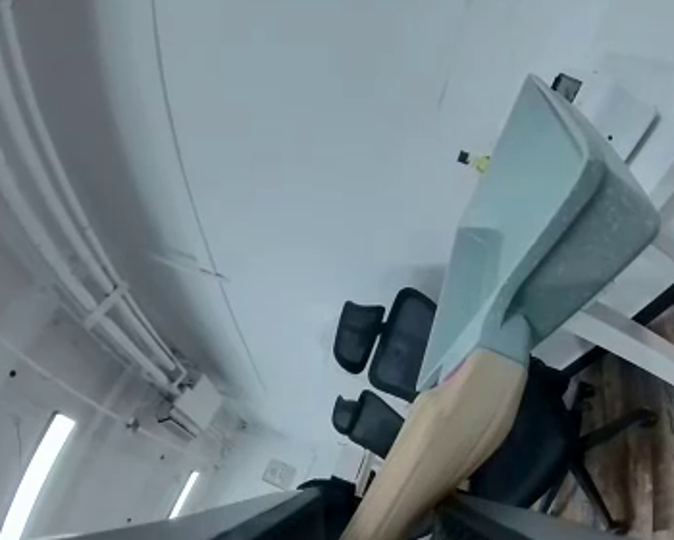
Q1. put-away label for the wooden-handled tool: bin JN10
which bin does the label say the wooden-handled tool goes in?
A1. It goes in bin JN10.

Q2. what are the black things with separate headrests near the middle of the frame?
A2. They are office chairs.

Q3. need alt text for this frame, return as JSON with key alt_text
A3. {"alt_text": "Tilted wrist-camera view of a pale blue-green scoop-like tool with a wooden handle, with black office chairs and white walls behind it."}

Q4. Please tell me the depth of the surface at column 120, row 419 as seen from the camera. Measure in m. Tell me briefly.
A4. Estimated at 2.42 m.

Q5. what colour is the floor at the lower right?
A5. The floor is brown.

